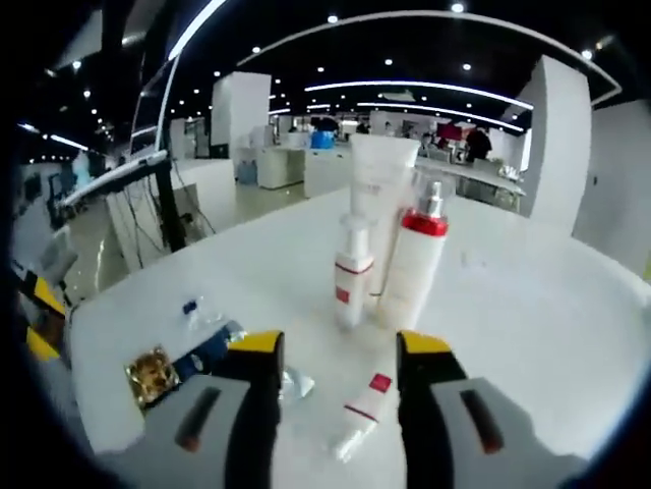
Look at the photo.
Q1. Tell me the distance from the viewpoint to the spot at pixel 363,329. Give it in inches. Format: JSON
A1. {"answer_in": 8.2}

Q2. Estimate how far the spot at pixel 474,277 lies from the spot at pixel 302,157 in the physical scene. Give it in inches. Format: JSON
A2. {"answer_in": 152.0}

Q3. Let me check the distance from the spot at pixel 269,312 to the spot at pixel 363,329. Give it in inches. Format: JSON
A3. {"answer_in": 4.2}

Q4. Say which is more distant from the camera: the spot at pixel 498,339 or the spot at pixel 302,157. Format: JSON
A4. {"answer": "spot at pixel 302,157"}

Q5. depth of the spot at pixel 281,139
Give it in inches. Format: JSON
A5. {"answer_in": 130.4}

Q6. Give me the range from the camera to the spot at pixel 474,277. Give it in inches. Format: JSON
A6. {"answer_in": 11.5}

